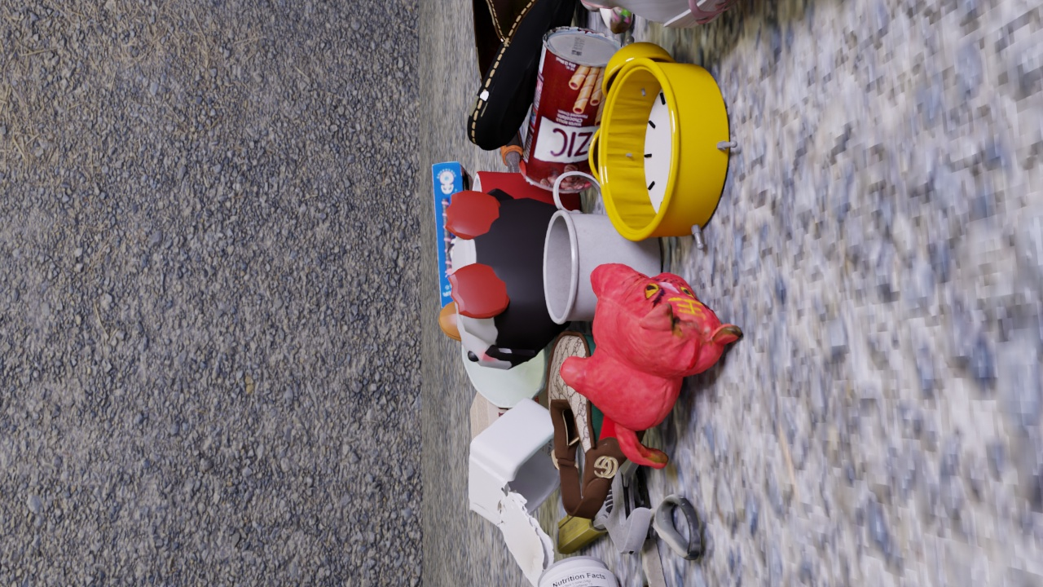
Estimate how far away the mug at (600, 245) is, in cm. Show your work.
Opposite edges: (590, 174), (590, 321)
Physical size ≈ 11.0 cm
Size in the image = 321 - 174 = 147 px
Focal length ≈ 750 px
Distance = focal length * physical size / size in the image = 750 * 11.0 / 147 = 56.1 cm
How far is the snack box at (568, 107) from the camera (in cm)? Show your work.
Opposite edges: (583, 27), (544, 187)
Physical size ≈ 14.0 cm
Size in the image = sqrt((583 - 544)^2 + (187 - 27)^2) = 165 px
Distance = focal length * physical size / size in the image = 750 * 14.0 / 165 = 63.6 cm
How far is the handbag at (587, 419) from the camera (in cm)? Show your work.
Opposite edges: (559, 334), (594, 517)
Physical size ≈ 14.5 cm
Size in the image = sqrt((594 - 559)^2 + (517 - 334)^2) = 186 px
Distance = focal length * physical size / size in the image = 750 * 14.5 / 186 = 58.5 cm
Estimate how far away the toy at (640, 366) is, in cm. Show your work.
Opposite edges: (710, 308), (624, 455)
Physical size ≈ 10.4 cm
Size in the image = sqrt((710 - 624)^2 + (455 - 308)^2) = 170 px
Distance = focal length * physical size / size in the image = 750 * 10.4 / 170 = 45.9 cm
